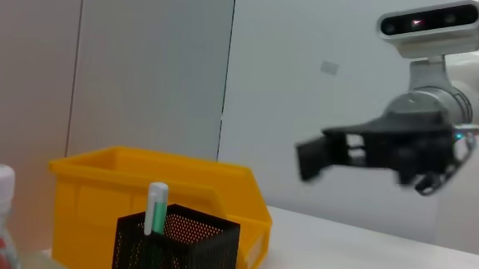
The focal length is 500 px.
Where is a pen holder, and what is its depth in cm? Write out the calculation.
Location: (196, 243)
Endpoints: (115, 240), (238, 240)
Size in the image = 238 − 115 = 123 px
Physical size ≈ 9.7 cm
Distance from the camera = focal length × physical size / size in the image = 500 × 9.7 / 123 = 39.4 cm
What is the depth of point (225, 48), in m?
0.972
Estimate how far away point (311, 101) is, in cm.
92.3
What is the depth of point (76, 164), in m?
0.562
